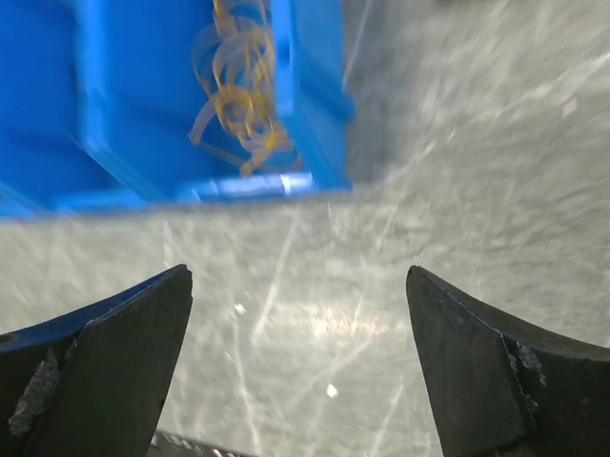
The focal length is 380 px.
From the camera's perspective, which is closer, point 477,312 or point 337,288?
point 477,312

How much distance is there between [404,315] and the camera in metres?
0.278

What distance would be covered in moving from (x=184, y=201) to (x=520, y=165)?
24.4 cm

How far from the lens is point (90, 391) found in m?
0.082

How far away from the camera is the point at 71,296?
0.432 meters

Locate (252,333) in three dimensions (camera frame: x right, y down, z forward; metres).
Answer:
(-0.054, 0.095, 0.332)

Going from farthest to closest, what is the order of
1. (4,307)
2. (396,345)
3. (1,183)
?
(4,307) > (1,183) > (396,345)

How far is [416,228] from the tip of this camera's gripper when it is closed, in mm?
150

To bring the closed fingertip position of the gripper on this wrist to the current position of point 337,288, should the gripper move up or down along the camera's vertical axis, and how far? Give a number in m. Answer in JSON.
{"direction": "down", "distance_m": 0.030}

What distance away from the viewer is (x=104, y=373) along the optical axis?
87 millimetres

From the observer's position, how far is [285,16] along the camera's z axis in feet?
0.628

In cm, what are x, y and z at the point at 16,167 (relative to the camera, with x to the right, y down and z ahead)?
(-26.3, -5.3, 32.9)

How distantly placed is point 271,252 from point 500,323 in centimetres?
24.9

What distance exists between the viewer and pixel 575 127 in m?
0.234

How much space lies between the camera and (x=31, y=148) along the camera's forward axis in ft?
1.120

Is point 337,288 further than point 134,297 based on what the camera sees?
Yes

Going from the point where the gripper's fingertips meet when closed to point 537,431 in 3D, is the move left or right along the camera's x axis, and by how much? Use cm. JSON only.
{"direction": "right", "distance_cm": 4.5}

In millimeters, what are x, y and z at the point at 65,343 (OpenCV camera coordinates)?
(-50, 23, 74)

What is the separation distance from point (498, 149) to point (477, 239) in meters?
0.063

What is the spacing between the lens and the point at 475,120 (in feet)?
0.844

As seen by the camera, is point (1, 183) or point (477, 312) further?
point (1, 183)

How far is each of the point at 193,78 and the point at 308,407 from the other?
29.5 cm

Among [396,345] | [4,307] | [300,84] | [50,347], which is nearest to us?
[50,347]

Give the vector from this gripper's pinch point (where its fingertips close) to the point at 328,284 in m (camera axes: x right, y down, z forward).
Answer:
(0.018, 0.028, 0.153)

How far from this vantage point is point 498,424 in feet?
0.248

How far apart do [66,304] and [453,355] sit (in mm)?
472

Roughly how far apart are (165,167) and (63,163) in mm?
155
